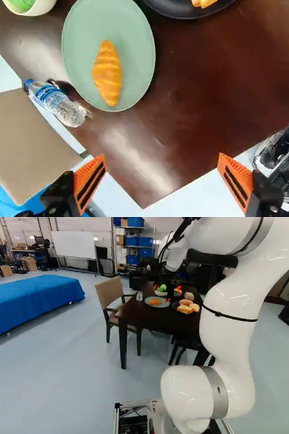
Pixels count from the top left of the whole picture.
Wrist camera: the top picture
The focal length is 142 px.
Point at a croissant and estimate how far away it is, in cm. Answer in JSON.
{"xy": [107, 73], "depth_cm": 31.1}
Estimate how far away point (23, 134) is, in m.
0.632
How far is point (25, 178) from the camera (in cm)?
57.5
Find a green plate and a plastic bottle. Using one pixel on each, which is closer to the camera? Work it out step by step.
Green plate: pixel (137, 43), depth ≈ 30.6 cm
Plastic bottle: pixel (56, 101), depth ≈ 38.2 cm
Depths: 30.6 < 38.2
Answer: green plate
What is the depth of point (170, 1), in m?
0.260
